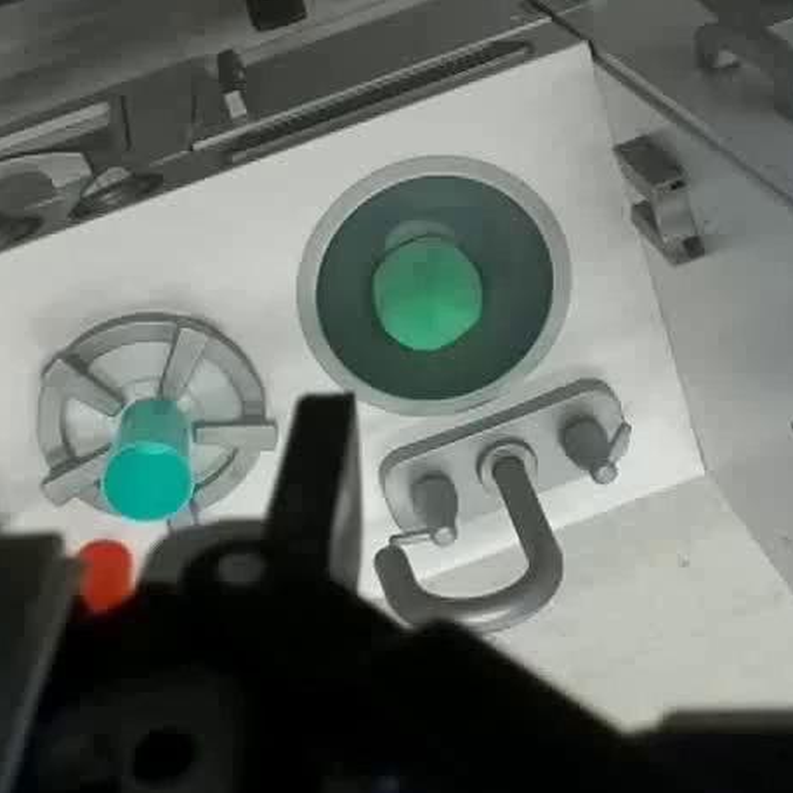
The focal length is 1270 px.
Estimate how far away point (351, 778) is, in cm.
9.5
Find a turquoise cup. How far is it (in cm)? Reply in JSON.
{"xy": [146, 467], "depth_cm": 66.8}
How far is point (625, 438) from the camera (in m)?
0.761
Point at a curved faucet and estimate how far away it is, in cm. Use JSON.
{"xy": [533, 524], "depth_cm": 70.4}
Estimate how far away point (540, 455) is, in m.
0.776
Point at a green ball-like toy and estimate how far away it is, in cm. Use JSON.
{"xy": [425, 294], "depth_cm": 75.4}
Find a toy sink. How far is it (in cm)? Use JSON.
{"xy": [514, 342], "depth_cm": 76.7}
